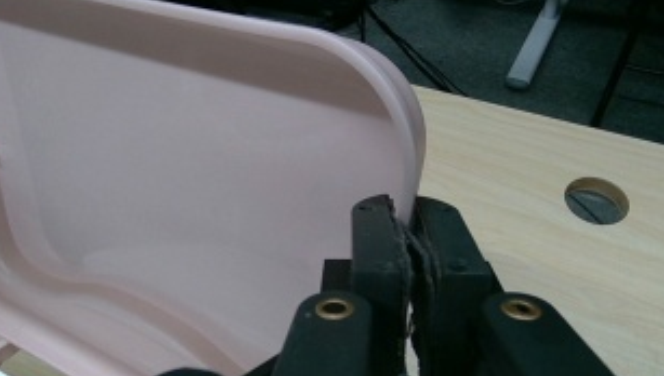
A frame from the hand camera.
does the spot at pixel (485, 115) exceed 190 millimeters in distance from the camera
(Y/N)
Y

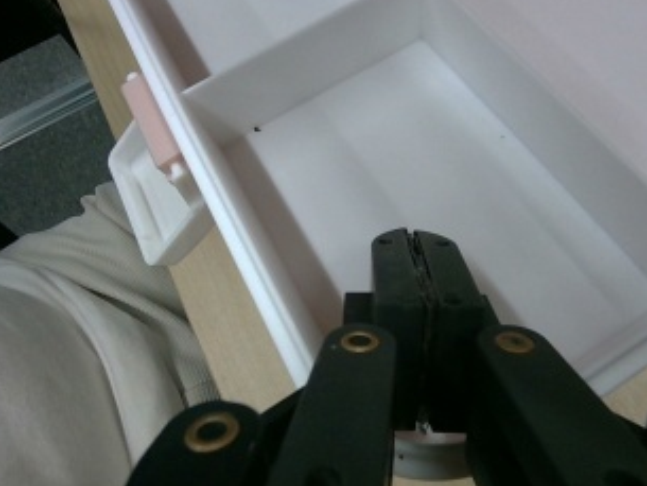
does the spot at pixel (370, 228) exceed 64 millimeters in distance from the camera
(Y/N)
Y

